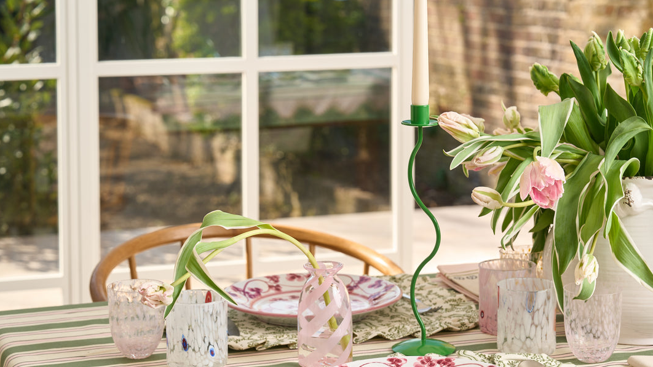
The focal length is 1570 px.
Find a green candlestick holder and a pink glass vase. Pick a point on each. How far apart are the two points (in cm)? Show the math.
Green candlestick holder: at (423, 339), depth ~ 204.1 cm
Pink glass vase: at (324, 318), depth ~ 196.1 cm
Difference in the image plane ~ 13.0 cm
Depth difference = 204.1 - 196.1 = 8.0 cm
Straight-line distance = sqrt(difference in the image plane**2 + depth difference**2) = sqrt(13.0**2 + 8.0**2) = 15.3 cm
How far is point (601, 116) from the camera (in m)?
2.044
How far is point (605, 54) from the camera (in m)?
2.049
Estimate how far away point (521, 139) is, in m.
2.022
